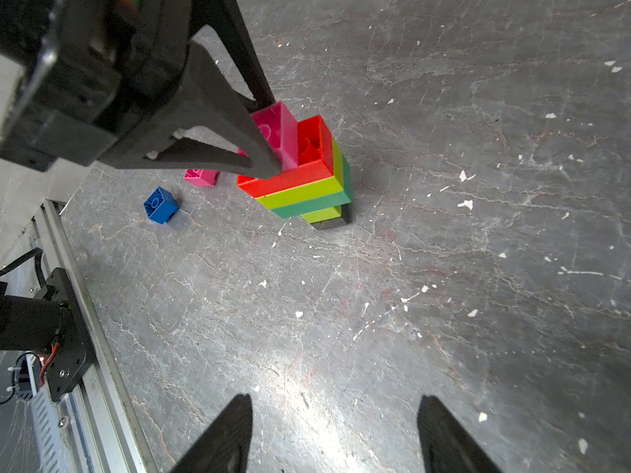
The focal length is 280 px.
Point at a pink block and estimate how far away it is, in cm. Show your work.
Pixel: (202, 178)
Edge pixels: (184, 178), (216, 178)
Size in the image = 216 - 184 = 32 px
Actual size ≈ 3.8 cm
Distance from the camera = focal length · actual size / size in the image = 280 · 3.8 / 32 = 33.2 cm
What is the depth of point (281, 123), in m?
0.16
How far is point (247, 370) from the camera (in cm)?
26.2
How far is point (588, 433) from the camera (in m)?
0.16
